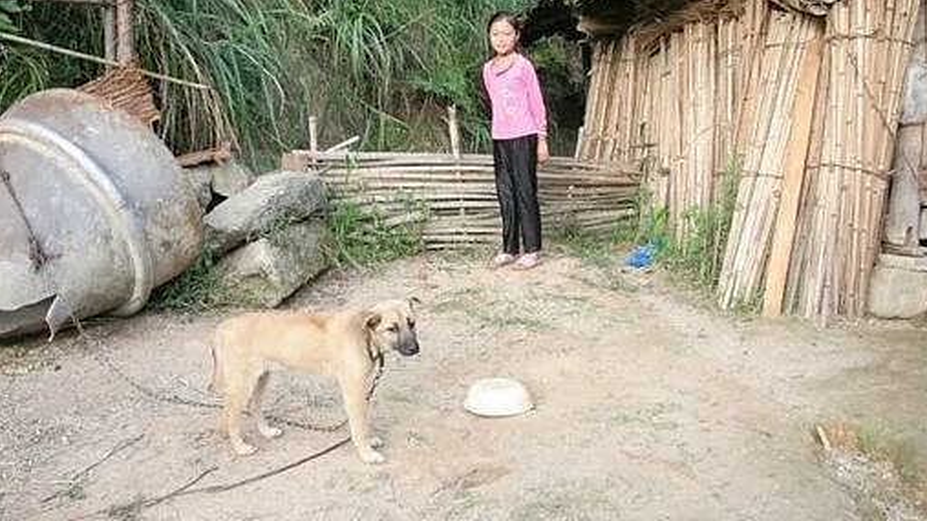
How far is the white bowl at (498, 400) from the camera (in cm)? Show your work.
Edge pixels: (463, 404), (533, 400)
Physical size ≈ 27.3 cm
Size in the image = √((533 − 463)² + (404 − 400)²) = 70 px
Focal length ≈ 910 px
Depth = focal length × physical size / size in the image = 910 × 27.3 / 70 = 354.9 cm
